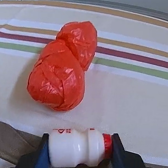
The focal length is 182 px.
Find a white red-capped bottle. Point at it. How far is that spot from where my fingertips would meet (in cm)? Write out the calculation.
Where the fingertips would meet: pixel (83, 144), depth: about 12.9 cm
White red-capped bottle: pixel (77, 149), depth: about 10.4 cm
Forward = object depth - fingertip depth = 10.4 - 12.9 = -2.5 cm
Right of the fingertips: about -0.3 cm
Down from the fingertips: about -0.4 cm
Distance = sqrt(forward^2 + right^2 + down^2) = sqrt((-2.5)^2 + (-0.3)^2 + (-0.4)^2) = 2.5 cm
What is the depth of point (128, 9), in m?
0.545
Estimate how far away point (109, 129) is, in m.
0.137
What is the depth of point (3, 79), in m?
0.168
